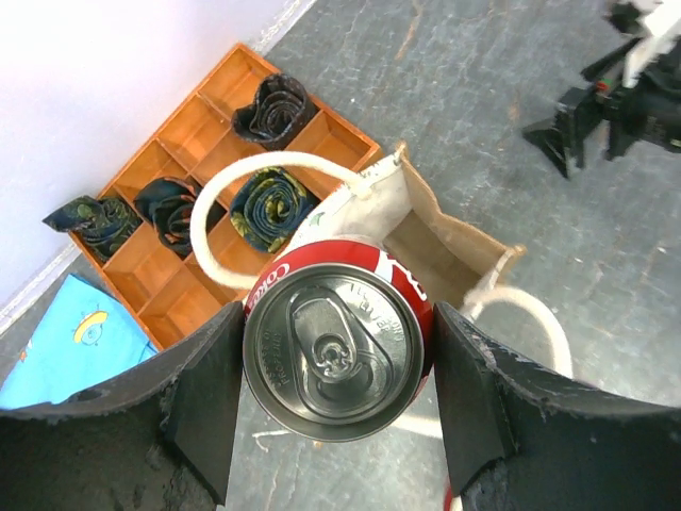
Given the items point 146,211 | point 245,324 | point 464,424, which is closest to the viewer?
point 464,424

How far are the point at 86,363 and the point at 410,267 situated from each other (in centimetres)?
43.7

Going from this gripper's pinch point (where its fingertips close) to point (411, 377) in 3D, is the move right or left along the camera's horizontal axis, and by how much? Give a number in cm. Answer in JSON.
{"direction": "right", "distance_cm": 2.2}

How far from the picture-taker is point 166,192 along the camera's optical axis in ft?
1.655

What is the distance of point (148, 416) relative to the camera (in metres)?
0.067

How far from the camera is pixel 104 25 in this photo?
44.8 centimetres

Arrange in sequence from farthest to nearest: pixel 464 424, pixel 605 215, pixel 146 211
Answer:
pixel 146 211 > pixel 605 215 > pixel 464 424

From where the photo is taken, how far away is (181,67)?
53.8 centimetres

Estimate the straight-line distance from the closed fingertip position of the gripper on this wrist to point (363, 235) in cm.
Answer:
29.4

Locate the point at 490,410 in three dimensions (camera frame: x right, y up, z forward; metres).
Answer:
(0.029, -0.032, 0.084)

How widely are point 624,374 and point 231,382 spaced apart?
0.426m

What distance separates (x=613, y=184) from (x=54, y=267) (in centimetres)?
72.9

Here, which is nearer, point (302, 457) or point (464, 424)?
point (464, 424)

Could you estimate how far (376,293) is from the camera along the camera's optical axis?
4.98 inches

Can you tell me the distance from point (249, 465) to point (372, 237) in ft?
0.963

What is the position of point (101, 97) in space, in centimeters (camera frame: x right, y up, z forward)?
(-29.5, 18.9, 49.3)

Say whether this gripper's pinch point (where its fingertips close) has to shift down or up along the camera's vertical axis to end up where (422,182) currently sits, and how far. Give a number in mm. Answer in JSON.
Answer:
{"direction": "up", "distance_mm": 80}

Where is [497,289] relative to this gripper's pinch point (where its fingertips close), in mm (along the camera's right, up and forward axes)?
(105, -4, 134)

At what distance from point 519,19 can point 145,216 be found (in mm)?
527

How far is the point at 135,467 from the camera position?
64 millimetres

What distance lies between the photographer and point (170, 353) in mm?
96

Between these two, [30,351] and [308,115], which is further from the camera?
[30,351]

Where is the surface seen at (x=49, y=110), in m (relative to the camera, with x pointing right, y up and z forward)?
(-0.335, 0.163, 0.463)

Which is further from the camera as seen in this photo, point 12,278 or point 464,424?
point 12,278

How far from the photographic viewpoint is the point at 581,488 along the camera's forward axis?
57 mm

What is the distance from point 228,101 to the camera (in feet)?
1.923
